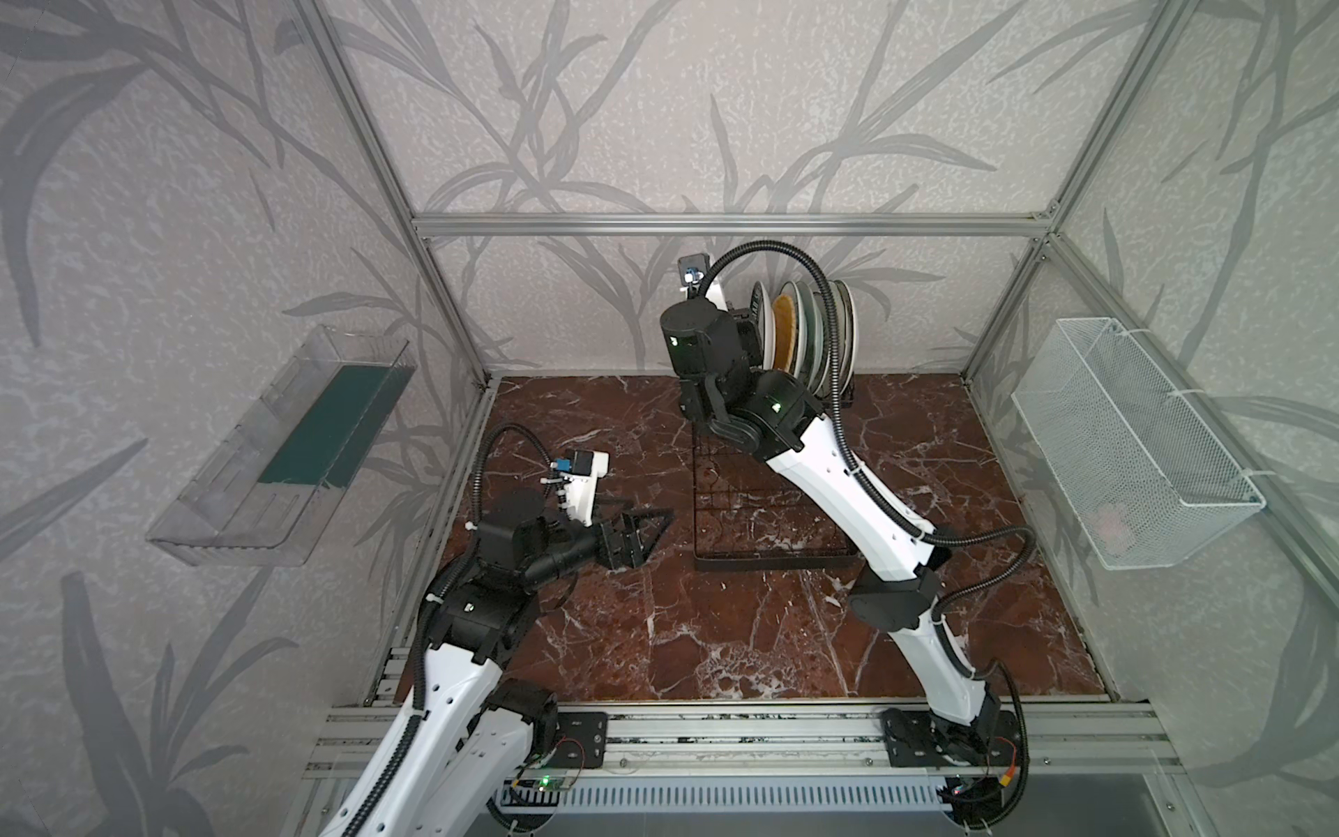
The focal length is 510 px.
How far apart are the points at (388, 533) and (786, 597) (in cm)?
73.3
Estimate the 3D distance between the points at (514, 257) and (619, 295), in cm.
22.4
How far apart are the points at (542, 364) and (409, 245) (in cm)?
39.1
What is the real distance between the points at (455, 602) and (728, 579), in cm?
50.5
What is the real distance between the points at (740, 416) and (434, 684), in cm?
37.6
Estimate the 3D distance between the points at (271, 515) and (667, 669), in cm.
58.6
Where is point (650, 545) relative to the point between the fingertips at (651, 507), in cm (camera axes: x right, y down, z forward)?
0.6, 3.4, -7.4
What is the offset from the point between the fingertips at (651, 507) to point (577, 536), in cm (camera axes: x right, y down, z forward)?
-7.9, 2.0, -9.1
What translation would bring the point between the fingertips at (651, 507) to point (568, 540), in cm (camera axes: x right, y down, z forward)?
-8.9, 2.2, -9.7
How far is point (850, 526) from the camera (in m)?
0.516
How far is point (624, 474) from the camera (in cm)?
106.5
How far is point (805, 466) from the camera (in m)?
0.488
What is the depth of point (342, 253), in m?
0.820
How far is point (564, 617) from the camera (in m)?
0.877
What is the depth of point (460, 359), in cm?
120.7
